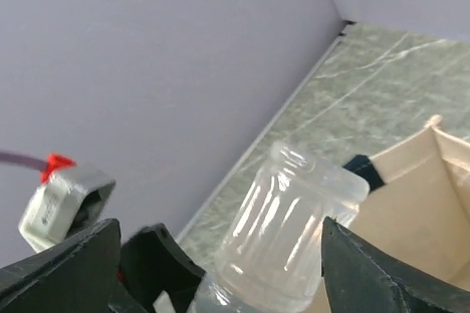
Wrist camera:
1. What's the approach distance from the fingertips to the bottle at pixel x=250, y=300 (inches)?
0.3 in more.
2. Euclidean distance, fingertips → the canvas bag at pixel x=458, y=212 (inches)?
11.9 in away.
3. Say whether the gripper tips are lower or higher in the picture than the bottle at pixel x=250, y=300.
The gripper tips are higher in the picture.
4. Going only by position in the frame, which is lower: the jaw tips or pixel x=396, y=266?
In the frame, pixel x=396, y=266 appears lower than the jaw tips.
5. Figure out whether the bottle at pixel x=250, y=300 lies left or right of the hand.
right
